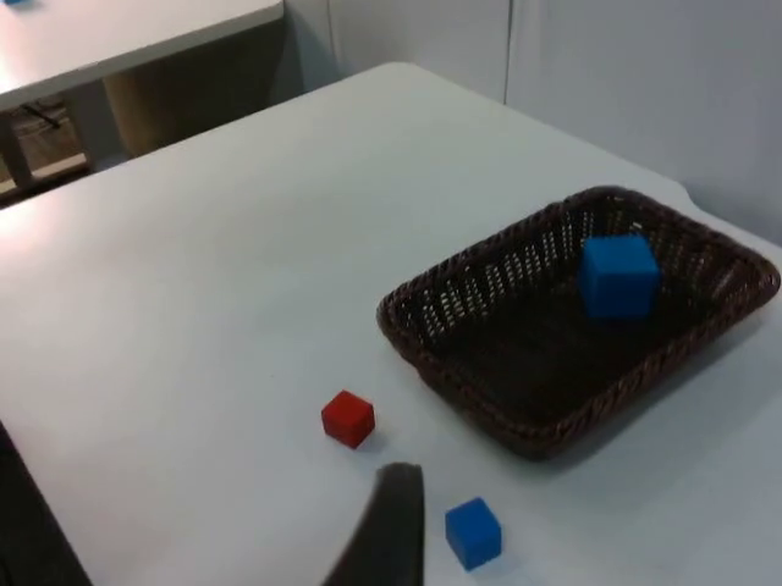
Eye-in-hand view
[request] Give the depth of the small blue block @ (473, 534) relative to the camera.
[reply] Roughly 18.8 in from the viewpoint.
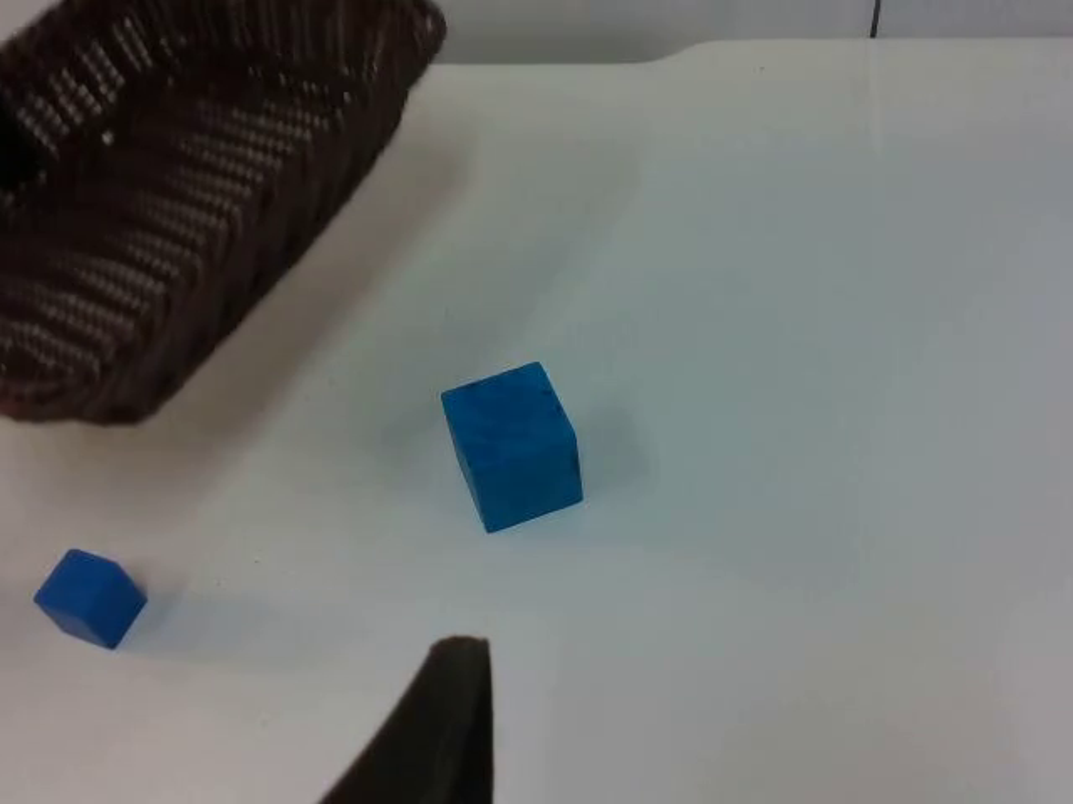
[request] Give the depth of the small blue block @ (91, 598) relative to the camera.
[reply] Roughly 17.2 in from the viewpoint.
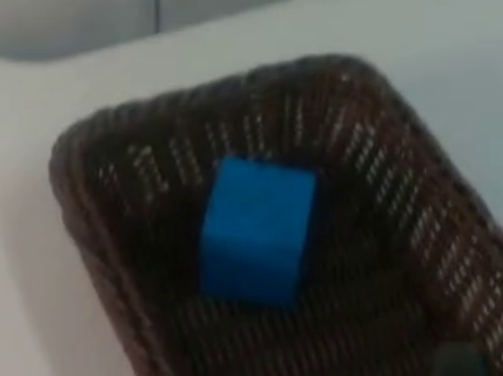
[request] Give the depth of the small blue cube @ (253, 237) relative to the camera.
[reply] Roughly 19.1 in from the viewpoint.
